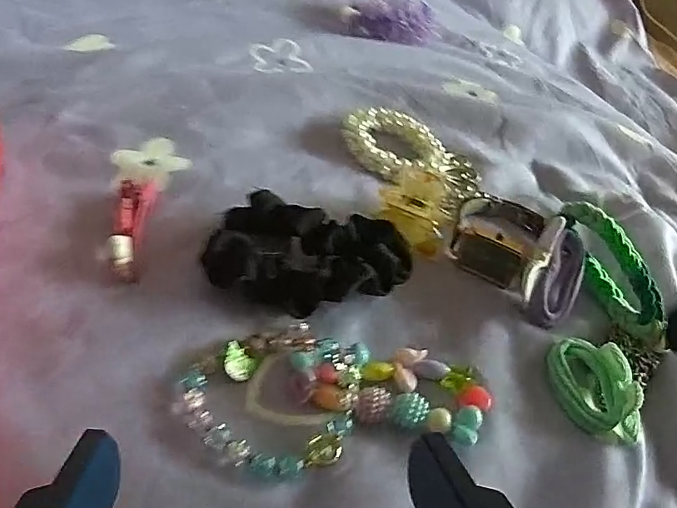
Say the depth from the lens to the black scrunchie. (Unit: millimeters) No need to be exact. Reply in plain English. 207 mm or so.
